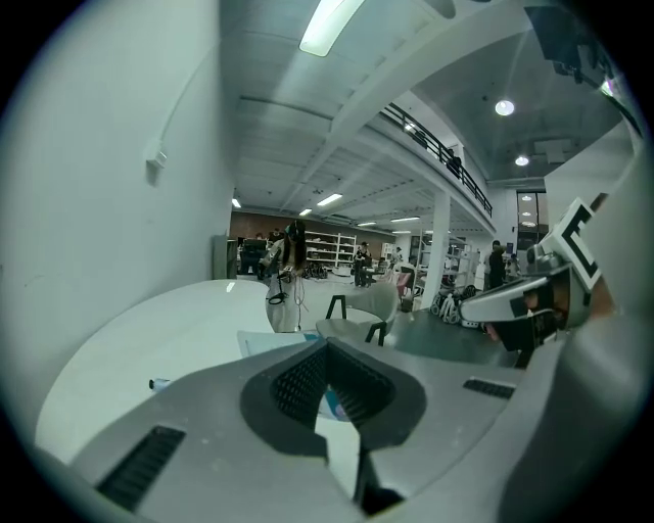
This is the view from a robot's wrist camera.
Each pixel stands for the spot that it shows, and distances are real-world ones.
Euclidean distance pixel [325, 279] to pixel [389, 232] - 299 cm
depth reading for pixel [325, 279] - 524 cm
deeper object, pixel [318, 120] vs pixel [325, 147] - pixel [325, 147]
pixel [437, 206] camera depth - 266 cm
